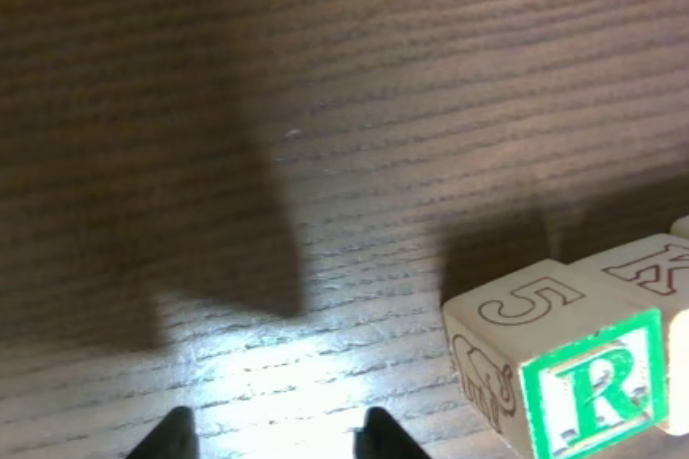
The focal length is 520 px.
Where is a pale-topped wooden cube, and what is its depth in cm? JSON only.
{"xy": [558, 350], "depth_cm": 9.3}
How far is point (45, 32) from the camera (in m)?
0.090
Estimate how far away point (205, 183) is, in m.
0.103
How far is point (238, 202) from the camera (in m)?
0.105
